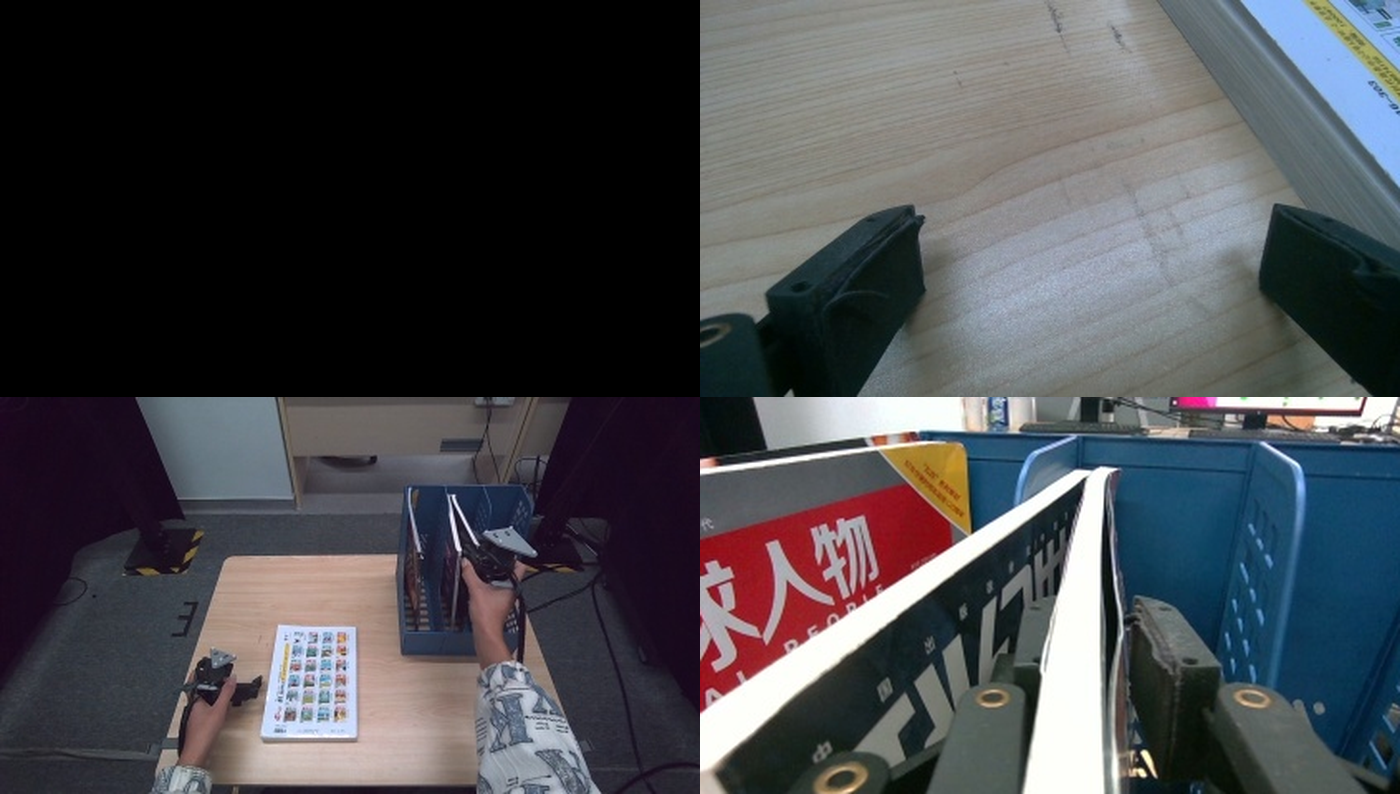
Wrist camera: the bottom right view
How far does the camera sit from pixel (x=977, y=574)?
Maybe 8.4 cm.

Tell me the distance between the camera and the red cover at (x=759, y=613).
About 12.6 cm from the camera.

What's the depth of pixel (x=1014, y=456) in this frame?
Its depth is about 21.3 cm.

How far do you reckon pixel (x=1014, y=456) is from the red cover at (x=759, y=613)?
Around 13.5 cm.

